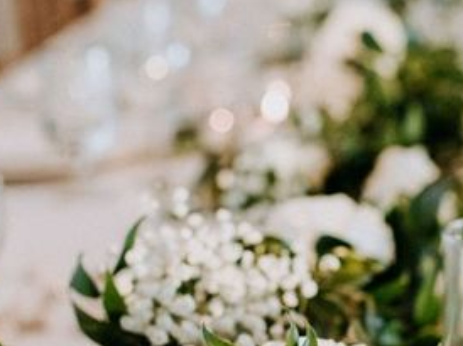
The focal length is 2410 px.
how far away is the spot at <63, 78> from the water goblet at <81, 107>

The 3D distance between the water goblet at <81, 107> and the spot at <63, 78> comes to 4 cm.

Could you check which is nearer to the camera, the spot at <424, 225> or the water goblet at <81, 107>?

Of the spot at <424, 225> and the water goblet at <81, 107>, the shallower in depth is the spot at <424, 225>.

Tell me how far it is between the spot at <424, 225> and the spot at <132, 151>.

The real-world distance between the spot at <424, 225> and the spot at <132, 151> is approximately 124 cm.

